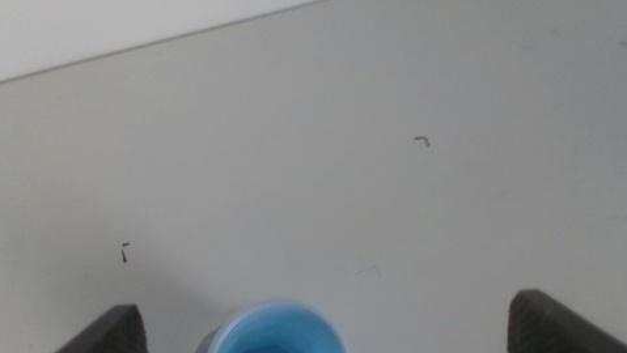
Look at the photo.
range delta pixel (162, 158) minus pixel (301, 317): 9cm
farther from viewpoint pixel (3, 182) vs pixel (583, 213): Pixel (583, 213)
pixel (445, 168) distance from viewpoint: 45cm
